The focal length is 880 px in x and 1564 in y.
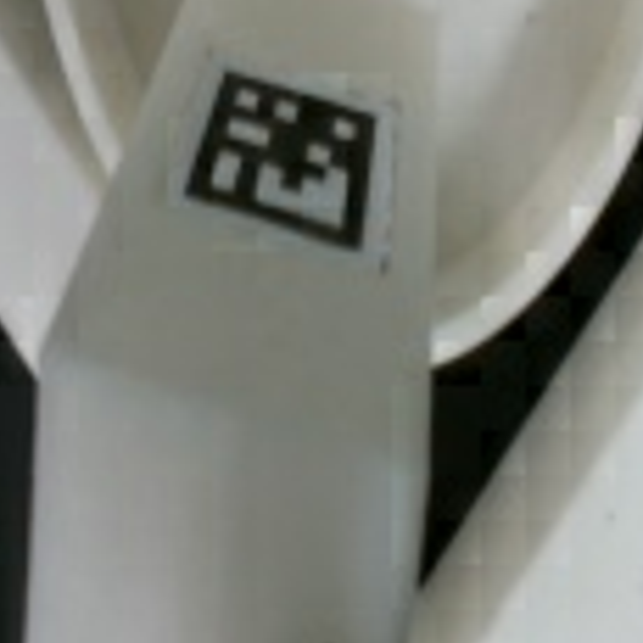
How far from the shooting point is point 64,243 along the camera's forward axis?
14.1 cm

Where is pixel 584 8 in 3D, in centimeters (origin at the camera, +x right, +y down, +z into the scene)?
(4.4, -3.0, 14.8)

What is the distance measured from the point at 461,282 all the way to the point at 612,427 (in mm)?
27

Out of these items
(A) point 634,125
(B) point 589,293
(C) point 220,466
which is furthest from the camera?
(B) point 589,293

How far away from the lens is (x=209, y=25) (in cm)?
10.5

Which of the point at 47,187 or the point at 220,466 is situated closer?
the point at 220,466

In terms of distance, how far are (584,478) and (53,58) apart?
9.6 centimetres

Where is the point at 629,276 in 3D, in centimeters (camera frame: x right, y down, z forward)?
(5.3, -0.4, 15.2)

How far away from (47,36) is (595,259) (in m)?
0.101

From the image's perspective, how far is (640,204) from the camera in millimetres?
161

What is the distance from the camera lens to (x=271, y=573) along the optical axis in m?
0.073

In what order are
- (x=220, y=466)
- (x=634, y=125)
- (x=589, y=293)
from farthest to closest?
(x=589, y=293) > (x=634, y=125) > (x=220, y=466)

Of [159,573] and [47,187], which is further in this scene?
[47,187]

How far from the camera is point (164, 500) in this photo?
72mm

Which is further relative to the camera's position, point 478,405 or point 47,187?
point 478,405

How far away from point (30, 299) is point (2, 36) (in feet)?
0.078

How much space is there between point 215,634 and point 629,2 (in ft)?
0.333

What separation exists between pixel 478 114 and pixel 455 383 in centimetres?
3.1

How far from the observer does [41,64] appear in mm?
146

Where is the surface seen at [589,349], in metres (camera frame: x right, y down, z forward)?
(0.046, 0.003, 0.153)

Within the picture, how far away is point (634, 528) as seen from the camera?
140 millimetres

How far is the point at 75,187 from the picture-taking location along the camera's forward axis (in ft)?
0.457

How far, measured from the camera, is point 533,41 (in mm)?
151
